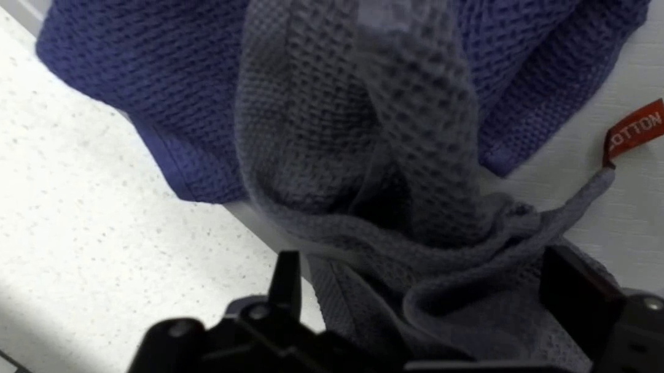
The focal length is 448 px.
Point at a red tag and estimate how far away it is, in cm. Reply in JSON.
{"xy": [640, 130], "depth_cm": 18.5}
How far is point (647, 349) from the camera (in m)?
0.088
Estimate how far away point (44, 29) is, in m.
0.177
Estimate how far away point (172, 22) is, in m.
0.167
